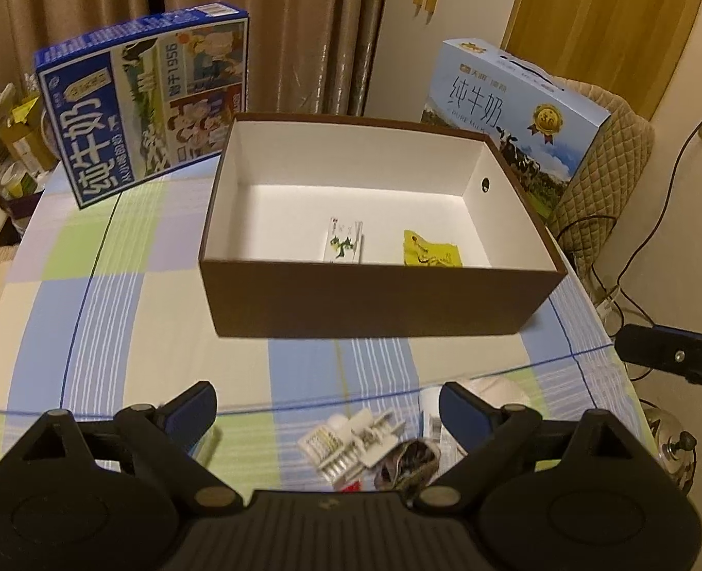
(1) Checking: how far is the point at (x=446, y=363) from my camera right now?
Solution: 39.7cm.
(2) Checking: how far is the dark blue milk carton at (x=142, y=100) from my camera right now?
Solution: 39.7cm.
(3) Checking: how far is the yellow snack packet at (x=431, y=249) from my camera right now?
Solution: 48.4cm.
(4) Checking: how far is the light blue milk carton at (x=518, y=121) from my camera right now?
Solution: 49.8cm.
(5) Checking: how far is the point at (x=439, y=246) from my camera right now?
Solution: 49.1cm.
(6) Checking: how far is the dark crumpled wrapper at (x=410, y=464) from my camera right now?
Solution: 28.4cm.
